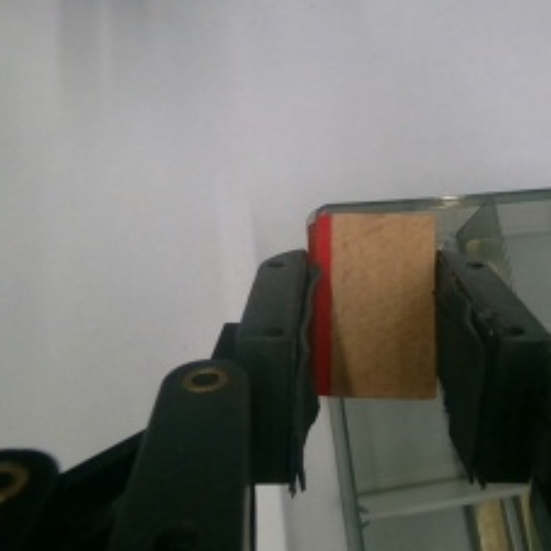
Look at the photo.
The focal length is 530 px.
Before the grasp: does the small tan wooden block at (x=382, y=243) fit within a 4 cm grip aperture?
yes
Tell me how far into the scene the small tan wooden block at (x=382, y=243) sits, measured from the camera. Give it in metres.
roughly 0.086 m
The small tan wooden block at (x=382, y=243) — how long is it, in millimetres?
roughly 30 mm
